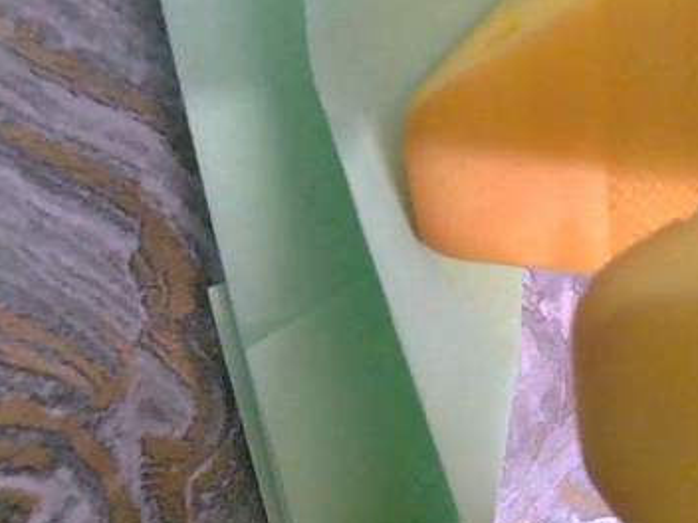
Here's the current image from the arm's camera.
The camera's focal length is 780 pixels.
(1) depth from camera for the pale green paper plane at x=318, y=44
I need it in inches. Round it.
Solution: Estimated at 3 in.
(2) Judging from the image, how far is the spot at pixel x=22, y=494 from the pale green paper plane at x=318, y=44, in inches? Round it.
Solution: About 2 in.
(3) Need depth of the spot at pixel x=417, y=236 from the camera. I need it in inches. Round it.
Solution: 3 in from the camera.
(4) What's the camera depth reading for the spot at pixel x=98, y=381, in inches? Round it.
Solution: It's about 3 in away.
(5) The spot at pixel x=510, y=141 closer than 2 in to the lens? (Y/N)
Solution: N
(6) Depth to the spot at pixel x=80, y=64, please. I need it in inches. Round it.
Solution: Its depth is about 3 in.
(7) Camera distance of the spot at pixel x=363, y=250, in inches? Round it.
Solution: Roughly 3 in.
(8) So how far away from us is the spot at pixel x=470, y=36 in this picture, in inches? Round it.
Solution: Roughly 3 in from the viewpoint.
